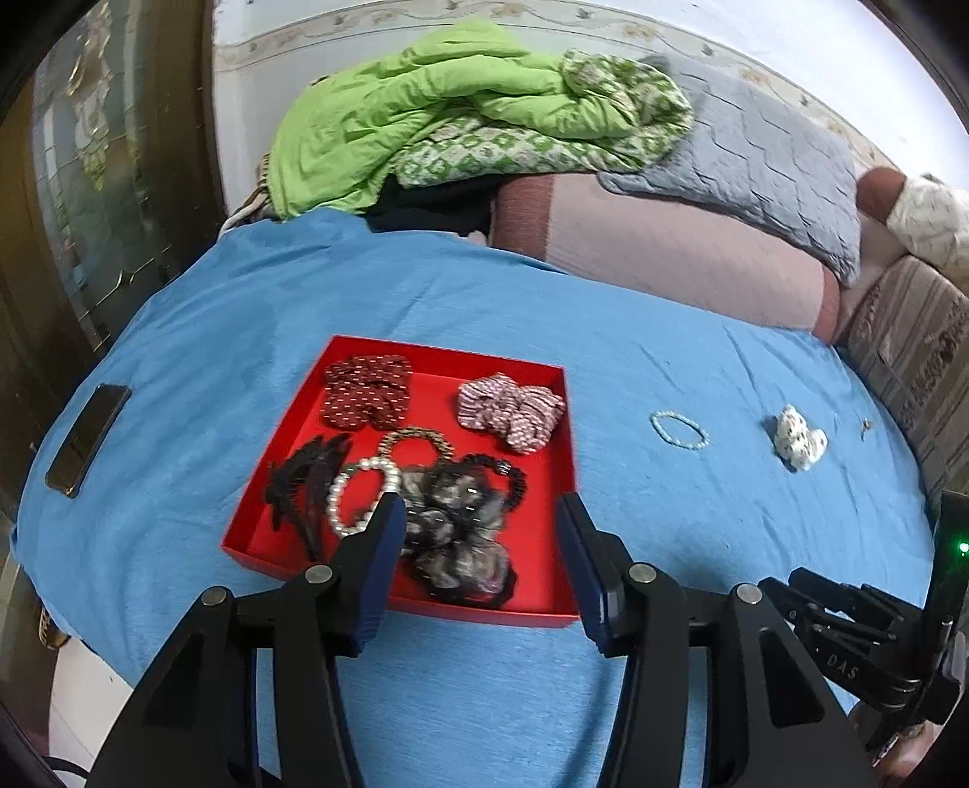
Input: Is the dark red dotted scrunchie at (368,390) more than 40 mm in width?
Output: yes
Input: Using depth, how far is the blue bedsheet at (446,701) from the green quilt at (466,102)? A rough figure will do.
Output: ~838 mm
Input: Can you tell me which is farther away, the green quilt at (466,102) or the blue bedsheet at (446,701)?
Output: the green quilt
